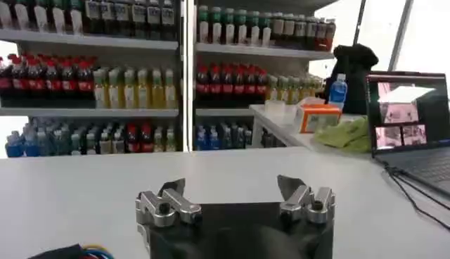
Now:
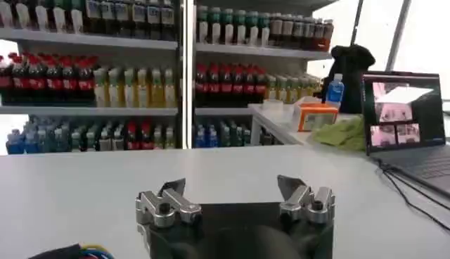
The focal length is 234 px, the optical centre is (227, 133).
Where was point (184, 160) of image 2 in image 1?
[185, 162]
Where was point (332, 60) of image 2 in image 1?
[334, 60]
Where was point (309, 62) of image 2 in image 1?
[310, 62]
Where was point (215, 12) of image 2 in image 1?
[215, 11]
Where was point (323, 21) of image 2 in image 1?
[325, 20]
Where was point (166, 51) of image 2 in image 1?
[166, 51]
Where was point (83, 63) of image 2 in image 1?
[83, 64]
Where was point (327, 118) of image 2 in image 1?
[330, 119]
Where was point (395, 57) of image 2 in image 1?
[398, 57]
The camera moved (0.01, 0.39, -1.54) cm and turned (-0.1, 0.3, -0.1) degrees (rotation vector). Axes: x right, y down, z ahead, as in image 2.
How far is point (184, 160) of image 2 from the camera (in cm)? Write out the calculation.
Match in image 1: (185, 162)
Lens distortion: small
With the camera's turn undone = (185, 162) rotated by (0.1, -0.3, 0.1) degrees = (184, 162)
Disparity in y = 162 - 160 = 2 px, too small to triangulate
Depth ~ 56.2 cm
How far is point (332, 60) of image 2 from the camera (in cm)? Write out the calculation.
Match in image 1: (334, 60)
Lens distortion: small
With the camera's turn undone = (334, 60) rotated by (0.1, -0.3, 0.1) degrees = (333, 60)
Disparity in x = 333 - 332 = 1 px, too small to triangulate
Depth ~ 152.3 cm
